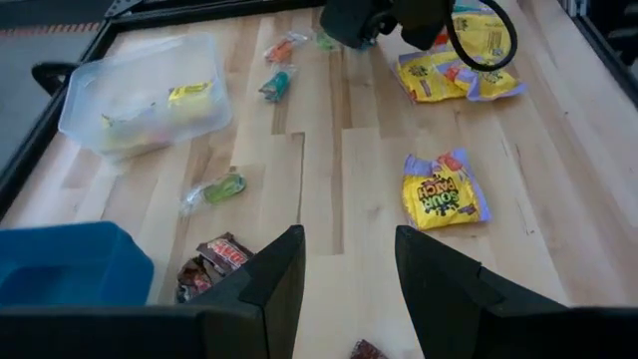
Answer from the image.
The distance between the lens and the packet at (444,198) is 0.297 m.
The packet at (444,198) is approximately 0.072 m in width.
